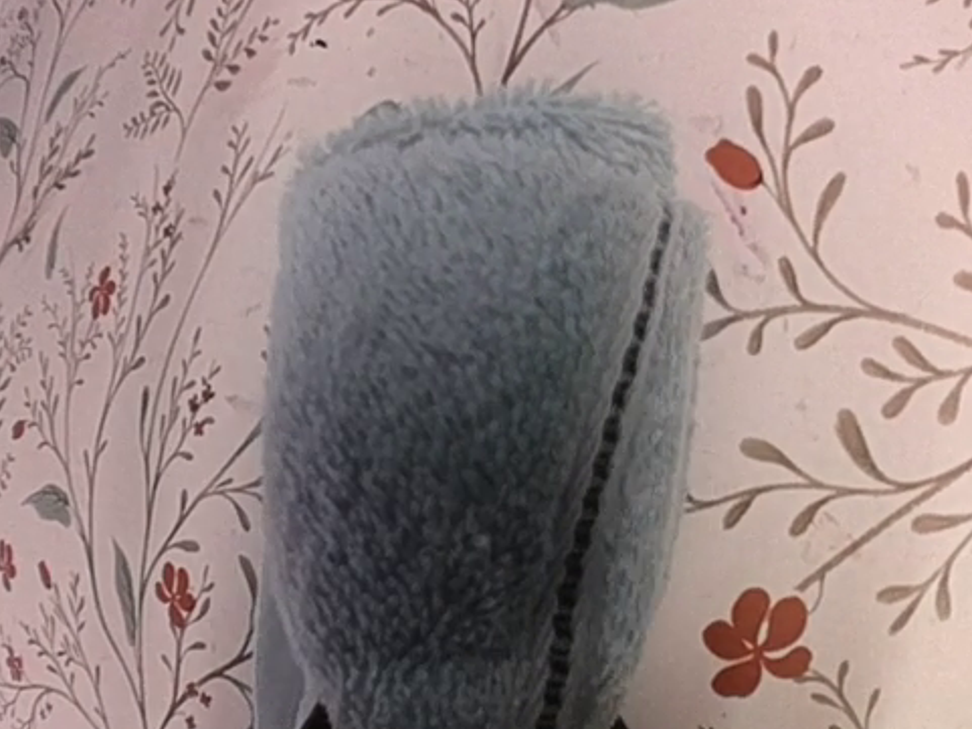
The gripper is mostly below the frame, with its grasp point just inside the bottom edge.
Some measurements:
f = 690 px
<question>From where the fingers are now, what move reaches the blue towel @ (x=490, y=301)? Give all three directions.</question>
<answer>2 mm right, 64 mm up, 0 mm forward</answer>
